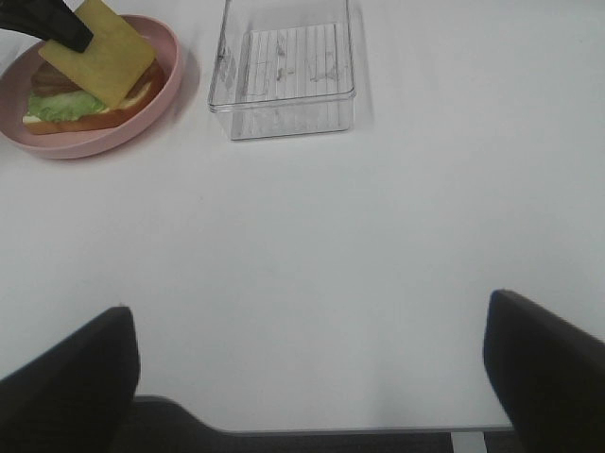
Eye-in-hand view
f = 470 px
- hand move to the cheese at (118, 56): Left by 169 mm, up by 47 mm and forward by 383 mm
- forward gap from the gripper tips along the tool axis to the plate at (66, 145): 335 mm
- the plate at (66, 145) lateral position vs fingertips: Left by 210 mm
